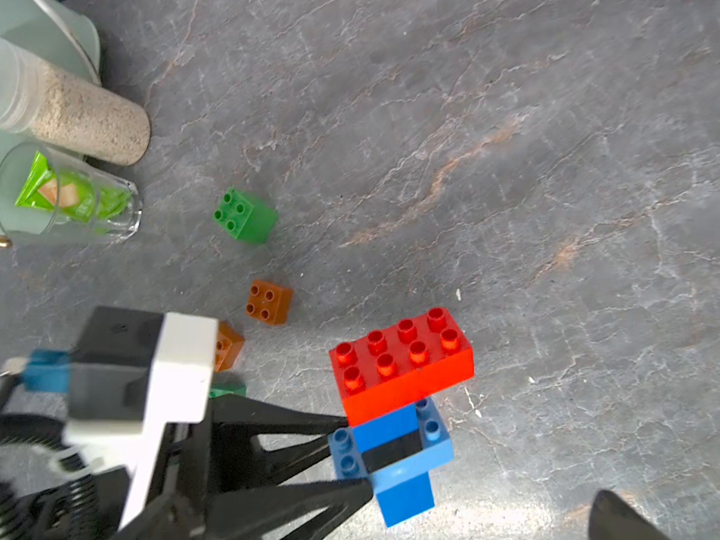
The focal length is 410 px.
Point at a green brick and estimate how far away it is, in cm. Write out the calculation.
Pixel: (246, 215)
Opposite edges: (234, 238), (255, 198)
Size in pixels = sqrt((255 - 234)^2 + (238 - 198)^2) = 45 px
True size ≈ 3.7 cm
Depth = focal length * true size / size in pixels = 410 * 3.7 / 45 = 33.7 cm
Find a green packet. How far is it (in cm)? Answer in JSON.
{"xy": [64, 200], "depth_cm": 35.2}
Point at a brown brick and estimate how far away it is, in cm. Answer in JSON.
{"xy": [270, 300], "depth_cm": 35.8}
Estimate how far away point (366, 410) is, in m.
0.193
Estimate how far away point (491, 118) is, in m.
0.328
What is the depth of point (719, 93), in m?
0.283
